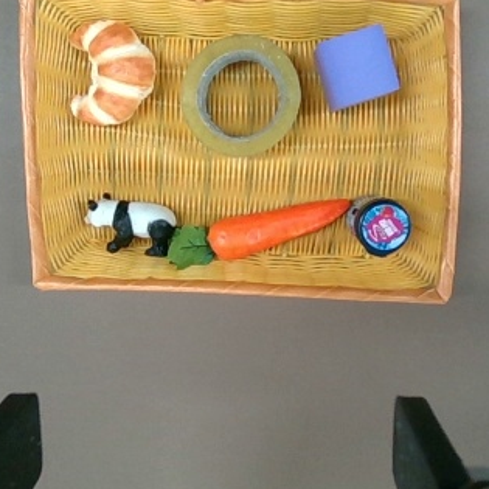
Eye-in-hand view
The tape seen at (224, 52) has a width of 11 centimetres.
From the lens, the tape seen at (224, 52) is about 55 centimetres away.
The croissant seen at (123, 67) appears at a camera distance of 56 centimetres.
The tape seen at (224, 52) and the basket seen at (393, 145) sit about 19 centimetres from each other.
The depth of the basket seen at (393, 145) is 60 centimetres.
